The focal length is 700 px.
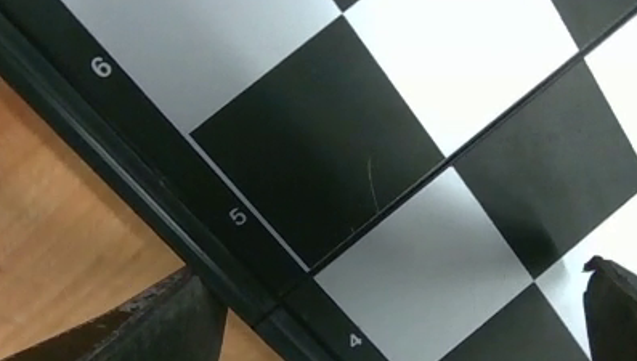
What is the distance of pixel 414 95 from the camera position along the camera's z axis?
0.504 feet

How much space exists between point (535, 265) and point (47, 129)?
11.7 centimetres

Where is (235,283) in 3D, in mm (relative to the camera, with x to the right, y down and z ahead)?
(-18, 23, 157)

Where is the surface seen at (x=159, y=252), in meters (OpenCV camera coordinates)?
(-0.034, 0.016, 0.157)

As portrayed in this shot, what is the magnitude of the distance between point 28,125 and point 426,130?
8.2cm

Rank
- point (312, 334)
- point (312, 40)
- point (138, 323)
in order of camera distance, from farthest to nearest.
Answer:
1. point (312, 334)
2. point (312, 40)
3. point (138, 323)

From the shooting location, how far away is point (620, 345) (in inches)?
4.67

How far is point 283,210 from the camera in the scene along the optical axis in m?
0.157

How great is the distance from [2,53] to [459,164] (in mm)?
96

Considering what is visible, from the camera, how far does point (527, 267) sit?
6.81 inches

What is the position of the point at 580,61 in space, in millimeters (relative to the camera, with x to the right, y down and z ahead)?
(62, -28, 158)

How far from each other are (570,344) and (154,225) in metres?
0.114

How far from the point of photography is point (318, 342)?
168 mm

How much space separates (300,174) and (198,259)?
2.9 cm

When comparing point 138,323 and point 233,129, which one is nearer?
point 138,323

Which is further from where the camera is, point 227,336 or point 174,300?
point 227,336

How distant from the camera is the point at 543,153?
0.537ft

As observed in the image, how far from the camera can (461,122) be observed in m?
0.157

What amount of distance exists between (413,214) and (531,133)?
0.035 m

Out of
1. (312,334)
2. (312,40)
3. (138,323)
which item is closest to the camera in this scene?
(138,323)

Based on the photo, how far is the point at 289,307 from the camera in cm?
16.4

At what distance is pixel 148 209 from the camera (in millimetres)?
150
